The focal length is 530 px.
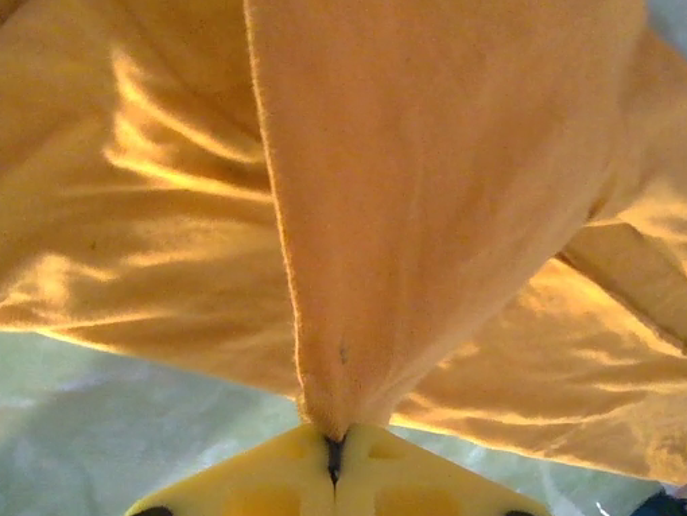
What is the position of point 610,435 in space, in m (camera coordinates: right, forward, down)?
(0.209, 0.416, 0.139)

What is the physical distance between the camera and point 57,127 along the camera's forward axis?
0.141m

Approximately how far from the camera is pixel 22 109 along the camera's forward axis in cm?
13.2

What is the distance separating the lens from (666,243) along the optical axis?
31.0 centimetres

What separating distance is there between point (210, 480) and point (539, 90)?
7.16 inches

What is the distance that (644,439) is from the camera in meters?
0.454

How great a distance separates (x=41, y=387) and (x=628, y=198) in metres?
0.268

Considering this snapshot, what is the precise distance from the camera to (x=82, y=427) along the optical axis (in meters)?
0.209

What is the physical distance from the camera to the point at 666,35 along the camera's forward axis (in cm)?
23.9

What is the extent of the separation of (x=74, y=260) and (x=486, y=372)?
222mm

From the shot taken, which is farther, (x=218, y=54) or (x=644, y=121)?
(x=644, y=121)

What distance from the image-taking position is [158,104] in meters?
0.144

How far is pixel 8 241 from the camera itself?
0.149 meters

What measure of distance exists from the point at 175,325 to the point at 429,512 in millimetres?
146

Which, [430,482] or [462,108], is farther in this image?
[462,108]

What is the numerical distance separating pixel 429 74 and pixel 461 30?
0.067 ft

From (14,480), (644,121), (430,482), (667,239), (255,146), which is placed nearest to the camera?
(430,482)

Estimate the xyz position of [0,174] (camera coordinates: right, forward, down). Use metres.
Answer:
(-0.089, 0.134, -0.022)

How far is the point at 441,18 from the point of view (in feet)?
0.551

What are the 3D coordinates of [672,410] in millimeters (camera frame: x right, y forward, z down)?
(276, 447, 128)

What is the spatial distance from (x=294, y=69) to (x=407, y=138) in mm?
46

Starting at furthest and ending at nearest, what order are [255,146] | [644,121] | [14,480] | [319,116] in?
1. [644,121]
2. [14,480]
3. [255,146]
4. [319,116]
